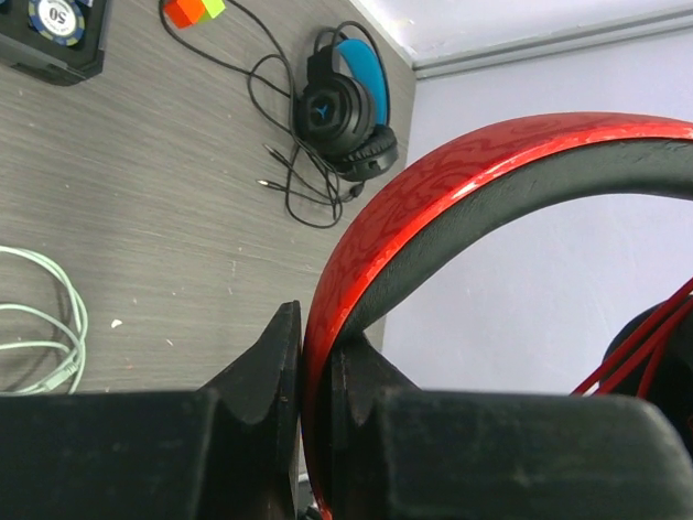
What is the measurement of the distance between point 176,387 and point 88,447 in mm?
506

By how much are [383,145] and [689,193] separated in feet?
1.81

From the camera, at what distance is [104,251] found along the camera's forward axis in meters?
0.42

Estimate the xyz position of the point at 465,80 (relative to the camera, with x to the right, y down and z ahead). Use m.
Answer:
(0.221, -0.334, 0.899)

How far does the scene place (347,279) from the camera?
101mm

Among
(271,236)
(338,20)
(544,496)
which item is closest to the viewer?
(544,496)

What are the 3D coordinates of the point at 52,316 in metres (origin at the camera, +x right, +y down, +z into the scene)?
(-0.248, 0.048, 0.386)

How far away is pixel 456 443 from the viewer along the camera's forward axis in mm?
34

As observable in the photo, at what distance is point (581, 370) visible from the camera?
71.5 cm

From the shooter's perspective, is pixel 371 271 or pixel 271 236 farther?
pixel 271 236

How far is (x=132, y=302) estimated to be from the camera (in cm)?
44.8

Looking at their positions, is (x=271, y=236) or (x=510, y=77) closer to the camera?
(x=271, y=236)

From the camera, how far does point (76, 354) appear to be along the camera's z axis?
40.0 cm

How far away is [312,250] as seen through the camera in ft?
2.22

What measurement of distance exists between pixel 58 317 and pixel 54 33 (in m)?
0.23

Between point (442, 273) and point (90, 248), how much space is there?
23.40 inches

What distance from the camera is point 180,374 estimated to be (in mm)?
498

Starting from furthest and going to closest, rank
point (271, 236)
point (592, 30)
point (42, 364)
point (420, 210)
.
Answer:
point (592, 30) > point (271, 236) > point (42, 364) > point (420, 210)

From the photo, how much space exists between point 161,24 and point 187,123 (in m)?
0.10

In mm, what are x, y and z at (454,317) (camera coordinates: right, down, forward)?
(184, 99, 829)

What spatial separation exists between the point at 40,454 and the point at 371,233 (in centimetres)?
7.9

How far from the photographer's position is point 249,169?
0.57 meters

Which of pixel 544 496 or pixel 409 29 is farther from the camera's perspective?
pixel 409 29
